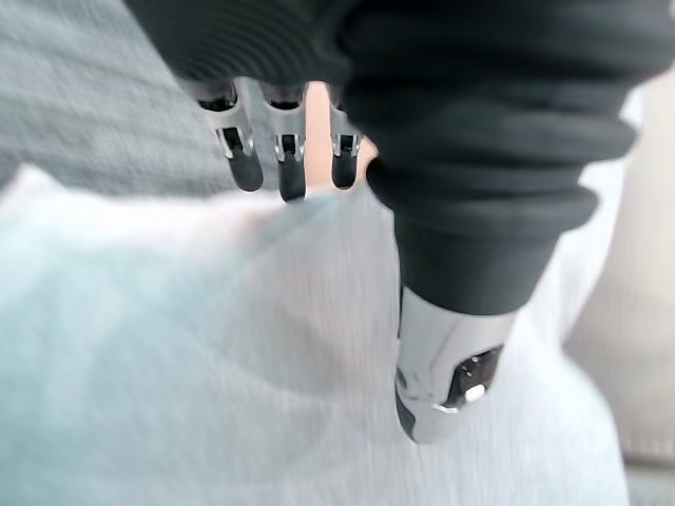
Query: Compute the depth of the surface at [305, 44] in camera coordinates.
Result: about 6.2 cm
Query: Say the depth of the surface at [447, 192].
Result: about 5.5 cm
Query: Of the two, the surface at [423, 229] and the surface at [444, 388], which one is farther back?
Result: the surface at [444, 388]
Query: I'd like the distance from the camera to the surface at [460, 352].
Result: about 7.4 cm
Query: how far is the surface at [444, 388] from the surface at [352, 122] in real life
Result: about 6.8 cm
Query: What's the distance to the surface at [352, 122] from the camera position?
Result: about 6.5 cm
